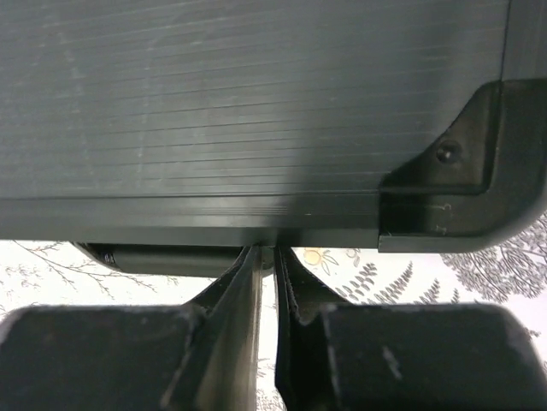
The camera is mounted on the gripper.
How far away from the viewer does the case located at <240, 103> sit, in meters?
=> 0.115
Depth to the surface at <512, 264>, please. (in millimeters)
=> 186
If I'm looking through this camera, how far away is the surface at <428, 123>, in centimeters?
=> 10.6
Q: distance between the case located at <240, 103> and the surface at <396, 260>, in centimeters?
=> 13.8
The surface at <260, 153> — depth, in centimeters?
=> 11.8
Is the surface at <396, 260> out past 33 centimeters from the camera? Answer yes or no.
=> No
